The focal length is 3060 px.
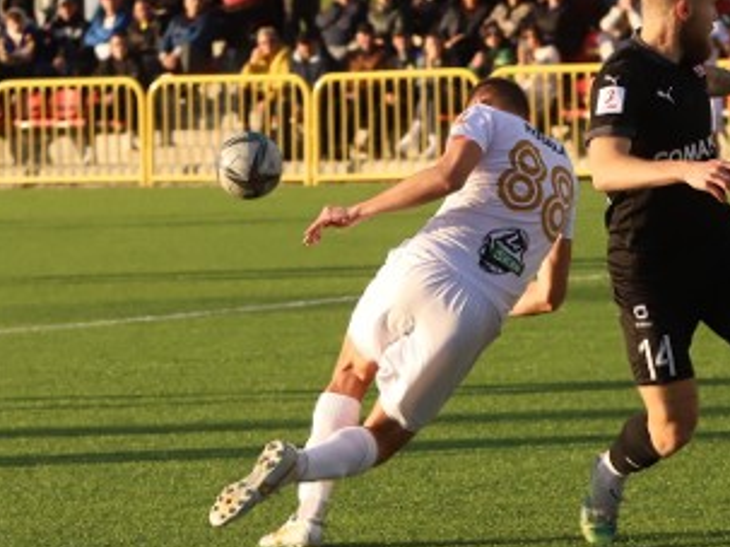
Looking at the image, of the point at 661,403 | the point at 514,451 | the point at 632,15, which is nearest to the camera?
the point at 661,403

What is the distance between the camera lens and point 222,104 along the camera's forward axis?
30.8m

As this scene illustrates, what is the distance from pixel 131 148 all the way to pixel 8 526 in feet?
72.4

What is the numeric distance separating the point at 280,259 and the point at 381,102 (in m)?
8.99

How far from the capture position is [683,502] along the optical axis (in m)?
9.82

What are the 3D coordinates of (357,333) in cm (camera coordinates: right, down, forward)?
(-2, 18, 894)

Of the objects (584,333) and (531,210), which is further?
(584,333)

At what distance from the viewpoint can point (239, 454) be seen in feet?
37.0

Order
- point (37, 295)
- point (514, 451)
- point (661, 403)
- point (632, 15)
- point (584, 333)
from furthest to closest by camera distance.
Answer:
point (632, 15)
point (37, 295)
point (584, 333)
point (514, 451)
point (661, 403)

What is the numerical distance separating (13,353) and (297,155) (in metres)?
15.1

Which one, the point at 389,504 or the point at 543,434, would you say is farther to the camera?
the point at 543,434

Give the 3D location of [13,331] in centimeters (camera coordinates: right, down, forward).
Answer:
(-192, 32, 1667)

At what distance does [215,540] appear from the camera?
30.5 feet

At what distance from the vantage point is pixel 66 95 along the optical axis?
1249 inches

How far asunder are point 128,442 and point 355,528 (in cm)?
244

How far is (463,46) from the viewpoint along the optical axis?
30344mm

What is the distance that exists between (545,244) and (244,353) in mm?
6016

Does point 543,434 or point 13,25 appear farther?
point 13,25

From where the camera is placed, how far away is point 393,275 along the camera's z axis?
891cm

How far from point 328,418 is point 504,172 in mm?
885

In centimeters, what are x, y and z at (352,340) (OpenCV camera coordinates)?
(-4, 20, 901)

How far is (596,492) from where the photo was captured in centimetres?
908

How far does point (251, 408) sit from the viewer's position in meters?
12.7
